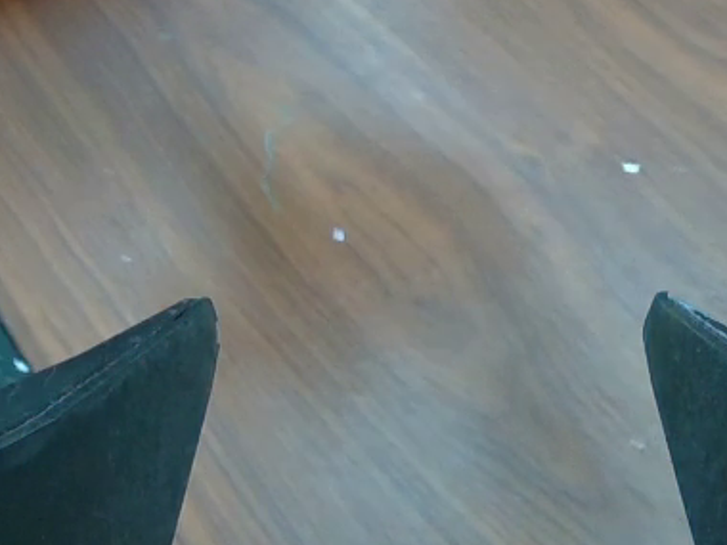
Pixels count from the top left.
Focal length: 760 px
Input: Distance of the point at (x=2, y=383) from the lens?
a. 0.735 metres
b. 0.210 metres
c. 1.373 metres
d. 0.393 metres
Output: d
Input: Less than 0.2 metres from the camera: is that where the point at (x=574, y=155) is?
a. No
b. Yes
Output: a
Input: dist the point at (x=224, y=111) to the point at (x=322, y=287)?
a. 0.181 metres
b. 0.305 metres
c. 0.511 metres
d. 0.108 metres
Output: d
